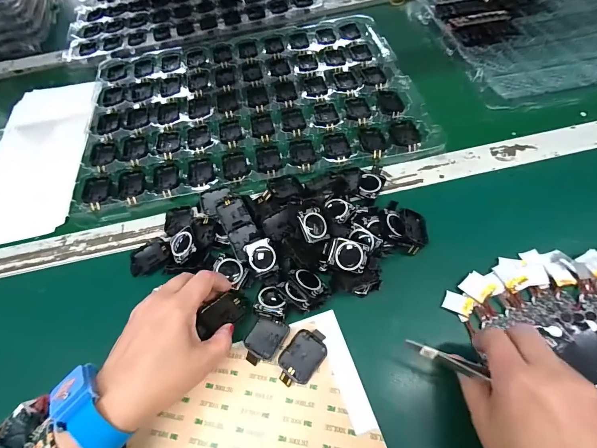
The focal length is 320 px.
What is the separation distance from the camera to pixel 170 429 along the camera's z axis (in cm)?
28.3

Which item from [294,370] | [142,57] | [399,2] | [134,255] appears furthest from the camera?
[399,2]

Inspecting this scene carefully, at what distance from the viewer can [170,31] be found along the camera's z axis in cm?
58.3

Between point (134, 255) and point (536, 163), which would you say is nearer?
point (134, 255)

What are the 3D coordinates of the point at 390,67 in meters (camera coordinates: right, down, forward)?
(0.145, -0.249, 0.508)

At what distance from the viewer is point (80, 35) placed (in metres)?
0.581

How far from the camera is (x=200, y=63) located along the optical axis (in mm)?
535

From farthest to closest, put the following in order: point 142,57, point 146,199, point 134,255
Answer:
point 142,57, point 146,199, point 134,255

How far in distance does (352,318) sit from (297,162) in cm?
20.3

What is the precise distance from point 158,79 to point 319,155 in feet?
1.051

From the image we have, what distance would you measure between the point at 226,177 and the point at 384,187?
199mm

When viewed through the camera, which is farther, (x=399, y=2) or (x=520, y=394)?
(x=399, y=2)

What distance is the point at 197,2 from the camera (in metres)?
0.633

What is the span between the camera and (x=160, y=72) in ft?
1.720

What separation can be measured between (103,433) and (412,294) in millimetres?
283

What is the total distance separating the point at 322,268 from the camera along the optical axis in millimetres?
336

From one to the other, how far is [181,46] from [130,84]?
121 millimetres

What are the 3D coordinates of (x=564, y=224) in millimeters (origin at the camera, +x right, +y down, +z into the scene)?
(283, -1, 359)

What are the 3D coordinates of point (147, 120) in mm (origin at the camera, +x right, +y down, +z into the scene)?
(-229, -158, 468)

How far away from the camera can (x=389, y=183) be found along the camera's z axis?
403mm

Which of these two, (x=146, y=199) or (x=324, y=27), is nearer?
(x=146, y=199)

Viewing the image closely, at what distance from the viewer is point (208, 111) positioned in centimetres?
47.6

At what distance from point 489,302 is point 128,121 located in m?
0.519
